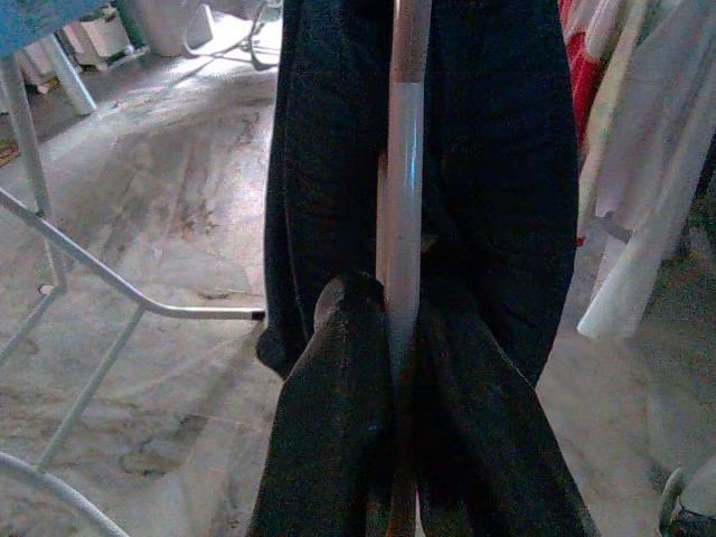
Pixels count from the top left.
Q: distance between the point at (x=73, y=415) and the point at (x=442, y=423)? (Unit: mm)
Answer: 840 millimeters
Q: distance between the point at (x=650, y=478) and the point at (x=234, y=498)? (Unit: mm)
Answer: 682 millimeters
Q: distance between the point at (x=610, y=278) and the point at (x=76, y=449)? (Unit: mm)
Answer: 1014 millimeters
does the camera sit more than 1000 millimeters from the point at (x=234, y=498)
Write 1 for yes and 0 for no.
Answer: 0
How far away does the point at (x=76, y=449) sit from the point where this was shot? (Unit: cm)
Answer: 83.4 centimeters
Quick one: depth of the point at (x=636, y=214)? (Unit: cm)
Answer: 72.9 centimeters
